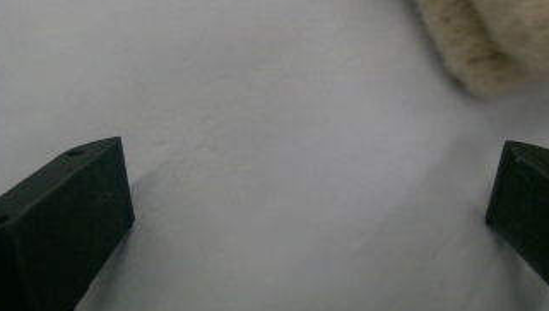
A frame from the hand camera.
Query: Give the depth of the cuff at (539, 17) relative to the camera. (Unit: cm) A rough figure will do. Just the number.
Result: 9
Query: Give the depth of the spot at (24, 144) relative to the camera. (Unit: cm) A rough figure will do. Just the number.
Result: 11
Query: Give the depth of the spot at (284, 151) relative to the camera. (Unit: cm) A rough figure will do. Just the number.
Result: 10
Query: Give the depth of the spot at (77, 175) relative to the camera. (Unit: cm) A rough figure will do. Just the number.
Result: 7
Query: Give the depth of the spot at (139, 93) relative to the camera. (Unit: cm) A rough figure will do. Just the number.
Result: 11
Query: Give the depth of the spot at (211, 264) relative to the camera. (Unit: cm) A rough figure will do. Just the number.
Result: 9
